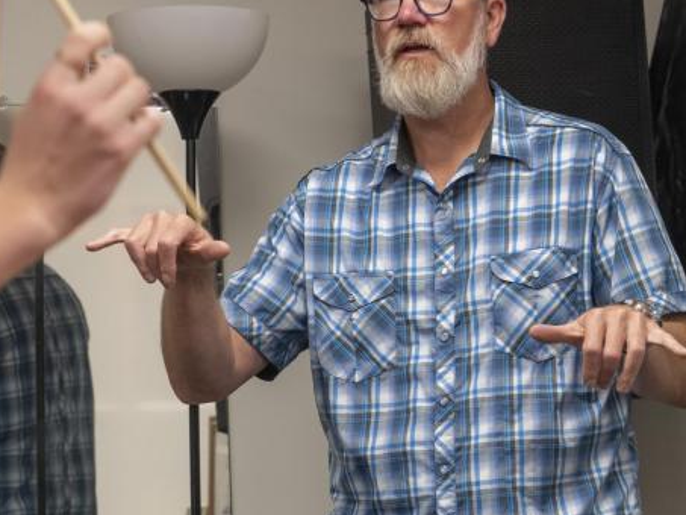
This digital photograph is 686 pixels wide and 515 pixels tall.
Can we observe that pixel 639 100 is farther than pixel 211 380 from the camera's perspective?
Yes

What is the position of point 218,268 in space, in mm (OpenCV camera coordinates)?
(-277, 25, 4660)

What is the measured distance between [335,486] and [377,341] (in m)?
0.22

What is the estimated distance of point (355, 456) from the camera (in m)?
3.01

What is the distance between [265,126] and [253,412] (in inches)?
26.0

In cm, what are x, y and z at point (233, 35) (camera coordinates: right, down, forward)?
(-22, -45, 422)

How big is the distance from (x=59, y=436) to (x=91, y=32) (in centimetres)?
300

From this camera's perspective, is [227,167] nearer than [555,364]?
No

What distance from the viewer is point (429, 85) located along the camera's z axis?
3165 millimetres

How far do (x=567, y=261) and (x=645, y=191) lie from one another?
0.16 metres

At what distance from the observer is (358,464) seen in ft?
9.87

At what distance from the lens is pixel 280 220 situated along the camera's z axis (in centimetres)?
319

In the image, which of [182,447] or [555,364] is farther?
[182,447]

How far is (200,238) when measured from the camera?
8.37 ft

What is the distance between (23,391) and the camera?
4.18 metres

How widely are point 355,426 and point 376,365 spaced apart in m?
0.09

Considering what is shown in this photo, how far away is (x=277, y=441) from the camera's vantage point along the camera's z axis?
15.6 feet

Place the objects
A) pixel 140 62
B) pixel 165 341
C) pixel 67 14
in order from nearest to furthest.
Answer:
pixel 67 14, pixel 165 341, pixel 140 62

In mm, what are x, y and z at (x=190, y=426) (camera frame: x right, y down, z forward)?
(-311, 343, 4250)

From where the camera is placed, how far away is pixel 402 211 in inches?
123

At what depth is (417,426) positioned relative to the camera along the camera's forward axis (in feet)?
9.79

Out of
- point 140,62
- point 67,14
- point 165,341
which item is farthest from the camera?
point 140,62

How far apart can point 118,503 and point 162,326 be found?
1.53 metres
